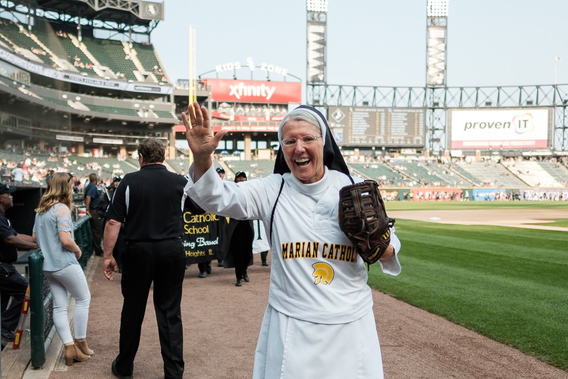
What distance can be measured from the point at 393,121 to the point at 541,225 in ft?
164

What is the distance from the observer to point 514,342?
654cm

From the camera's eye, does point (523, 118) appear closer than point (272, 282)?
No

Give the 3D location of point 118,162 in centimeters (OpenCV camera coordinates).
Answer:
(-1655, -274, 5395)

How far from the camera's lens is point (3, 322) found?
20.1 ft

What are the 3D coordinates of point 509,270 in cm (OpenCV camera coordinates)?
(490, 175, 1198)

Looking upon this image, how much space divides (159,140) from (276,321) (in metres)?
3.56

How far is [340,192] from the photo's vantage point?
2.57m

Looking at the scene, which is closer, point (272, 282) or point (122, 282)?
point (272, 282)

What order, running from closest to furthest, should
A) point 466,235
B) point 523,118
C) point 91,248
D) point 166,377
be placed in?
point 166,377 < point 91,248 < point 466,235 < point 523,118

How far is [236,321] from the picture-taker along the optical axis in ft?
25.1

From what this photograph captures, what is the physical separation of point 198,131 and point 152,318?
6.01 metres

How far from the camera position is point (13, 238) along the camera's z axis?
226 inches

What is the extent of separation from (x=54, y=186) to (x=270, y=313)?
13.1ft

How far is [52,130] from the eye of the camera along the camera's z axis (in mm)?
35651

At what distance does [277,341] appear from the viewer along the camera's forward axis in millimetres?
2460

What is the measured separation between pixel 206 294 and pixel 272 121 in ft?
211

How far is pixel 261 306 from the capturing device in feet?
27.9

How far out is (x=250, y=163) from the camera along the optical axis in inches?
2599

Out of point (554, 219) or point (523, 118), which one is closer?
point (554, 219)

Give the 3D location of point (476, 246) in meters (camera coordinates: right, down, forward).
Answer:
(5.75, 1.71, 16.40)

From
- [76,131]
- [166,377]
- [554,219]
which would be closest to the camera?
[166,377]

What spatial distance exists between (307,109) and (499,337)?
5.33 metres
